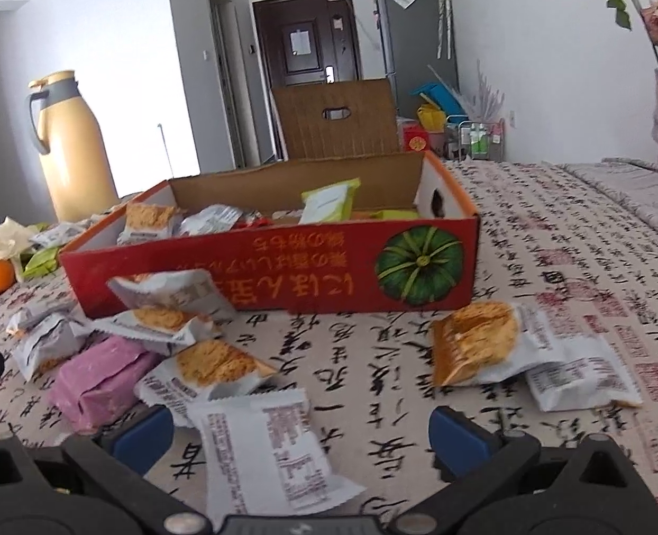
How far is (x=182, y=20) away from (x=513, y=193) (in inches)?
116.72

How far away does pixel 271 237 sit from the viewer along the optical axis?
9.90 inches

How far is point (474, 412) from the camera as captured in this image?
184mm

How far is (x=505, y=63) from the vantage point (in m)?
1.68

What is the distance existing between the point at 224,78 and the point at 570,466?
395.7cm

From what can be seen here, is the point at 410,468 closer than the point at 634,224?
Yes

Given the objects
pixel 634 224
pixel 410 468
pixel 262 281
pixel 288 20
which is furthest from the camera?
pixel 288 20

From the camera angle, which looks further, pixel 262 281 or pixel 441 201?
pixel 441 201

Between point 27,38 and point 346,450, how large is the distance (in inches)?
155.55

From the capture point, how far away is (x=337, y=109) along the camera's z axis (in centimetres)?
121.5

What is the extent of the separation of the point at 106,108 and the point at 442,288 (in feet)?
10.48

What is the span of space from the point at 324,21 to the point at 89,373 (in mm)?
4968

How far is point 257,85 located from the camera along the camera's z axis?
4264 millimetres

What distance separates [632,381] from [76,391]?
330 mm

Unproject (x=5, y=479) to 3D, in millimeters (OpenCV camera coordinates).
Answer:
(-70, 43, 53)

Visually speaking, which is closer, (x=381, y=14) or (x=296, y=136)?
(x=296, y=136)

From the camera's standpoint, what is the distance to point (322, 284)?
0.27m

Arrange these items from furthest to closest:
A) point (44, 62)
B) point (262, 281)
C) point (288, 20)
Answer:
point (288, 20)
point (44, 62)
point (262, 281)

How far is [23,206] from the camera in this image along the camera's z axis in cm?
296.9

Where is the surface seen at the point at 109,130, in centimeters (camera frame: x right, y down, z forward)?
(-170.2, -114.3, 264.1)

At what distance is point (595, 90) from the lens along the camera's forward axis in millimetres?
937

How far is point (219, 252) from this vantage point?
260 mm

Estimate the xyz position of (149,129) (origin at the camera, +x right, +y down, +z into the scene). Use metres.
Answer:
(-1.324, -1.081, 2.642)
